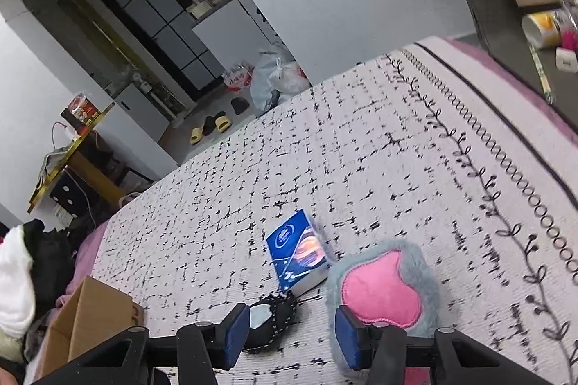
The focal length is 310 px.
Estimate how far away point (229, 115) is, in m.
2.13
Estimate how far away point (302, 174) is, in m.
0.38
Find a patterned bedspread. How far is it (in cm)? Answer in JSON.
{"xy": [420, 145], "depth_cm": 29.1}
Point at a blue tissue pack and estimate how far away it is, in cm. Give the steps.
Position in the image: (299, 253)
Edge pixels: (274, 267), (322, 239)
Apparent size = √((322 - 274)² + (267 - 239)²) = 56 px
Real size ≈ 5.1 cm
Depth = focal length · real size / apparent size = 310 · 5.1 / 56 = 28.2 cm
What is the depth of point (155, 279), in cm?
42.7
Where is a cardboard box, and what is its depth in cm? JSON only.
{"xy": [97, 311], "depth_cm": 29.8}
